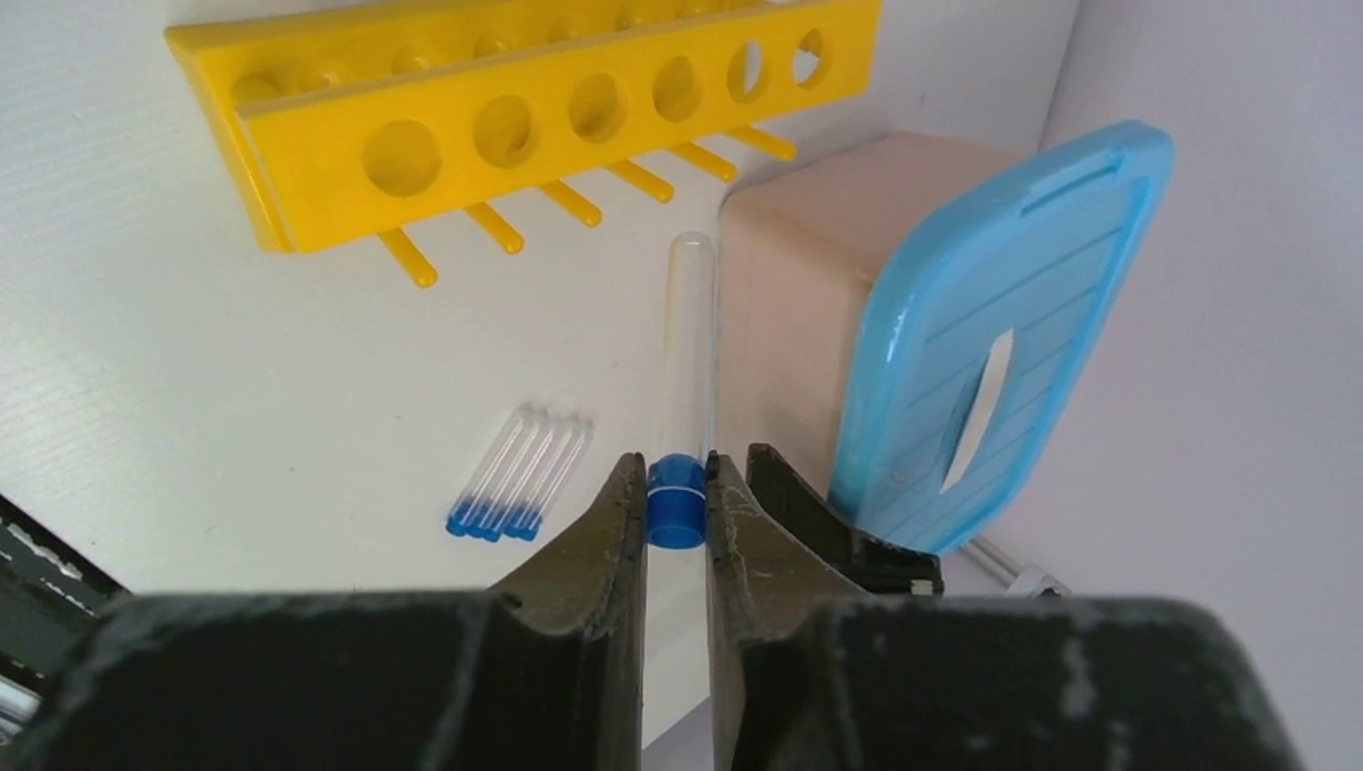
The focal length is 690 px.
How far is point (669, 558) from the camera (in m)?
0.592
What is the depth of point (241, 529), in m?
0.327
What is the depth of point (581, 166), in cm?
22.5
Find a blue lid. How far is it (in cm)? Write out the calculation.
Location: (679, 473)
Opposite edges: (675, 455), (675, 548)
Size in the image = 548 - 455 = 93 px
Actual size ≈ 1.8 cm
Depth = focal length · actual size / size in the image = 690 · 1.8 / 93 = 13.4 cm
